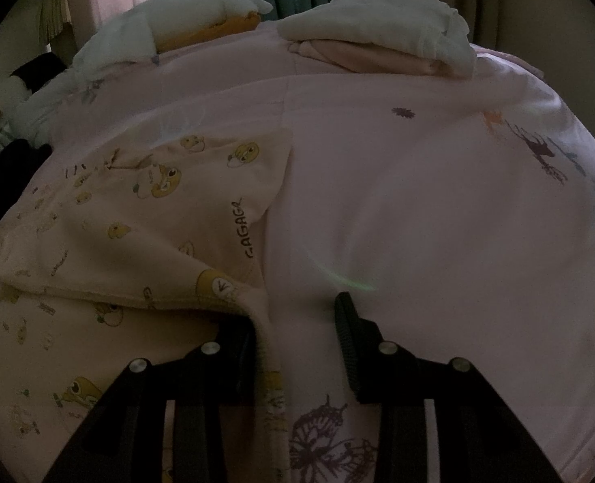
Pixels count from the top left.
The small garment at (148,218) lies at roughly 14.4 centimetres from the camera.
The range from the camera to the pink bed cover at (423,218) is 12.7 centimetres.
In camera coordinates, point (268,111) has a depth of 22.2 centimetres.
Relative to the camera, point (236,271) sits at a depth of 12.2 centimetres.
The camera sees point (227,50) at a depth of 31.7 centimetres.
